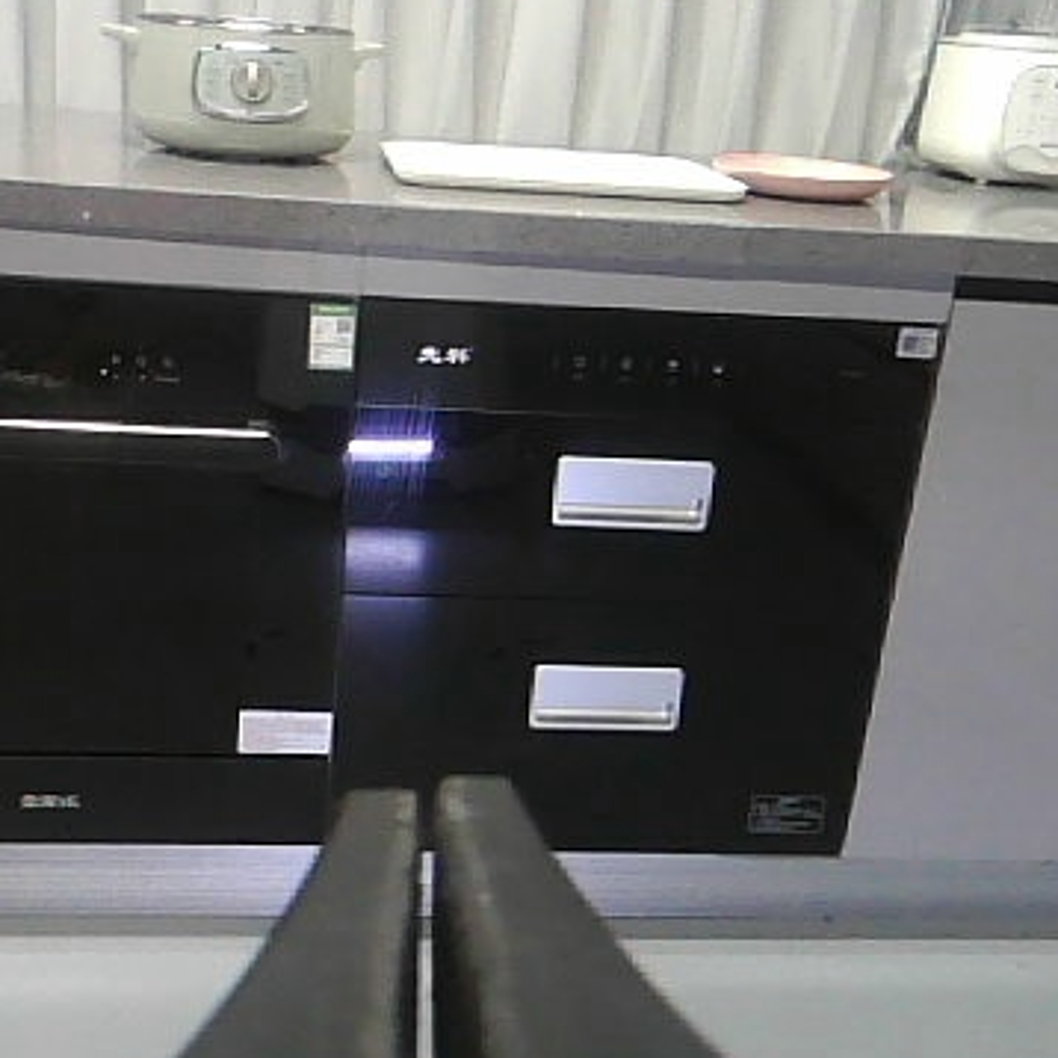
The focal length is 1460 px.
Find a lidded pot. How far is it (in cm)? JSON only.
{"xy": [246, 84], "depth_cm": 148.0}
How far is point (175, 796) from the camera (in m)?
1.571
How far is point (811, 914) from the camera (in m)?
1.708
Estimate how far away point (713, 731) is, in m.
1.605
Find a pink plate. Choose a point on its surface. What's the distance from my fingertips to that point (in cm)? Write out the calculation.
Where the fingertips would meet: pixel (417, 878), depth: about 12.0 cm
Pink plate: pixel (802, 172), depth: about 167.1 cm
Forward = object depth - fingertip depth = 167.1 - 12.0 = 155.1 cm
Right of the fingertips: about 44.2 cm
Down from the fingertips: about -42.0 cm
Distance = sqrt(forward^2 + right^2 + down^2) = sqrt(155.1^2 + 44.2^2 + (-42.0)^2) = 166.7 cm
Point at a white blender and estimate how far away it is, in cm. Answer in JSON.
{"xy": [1029, 28], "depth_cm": 185.4}
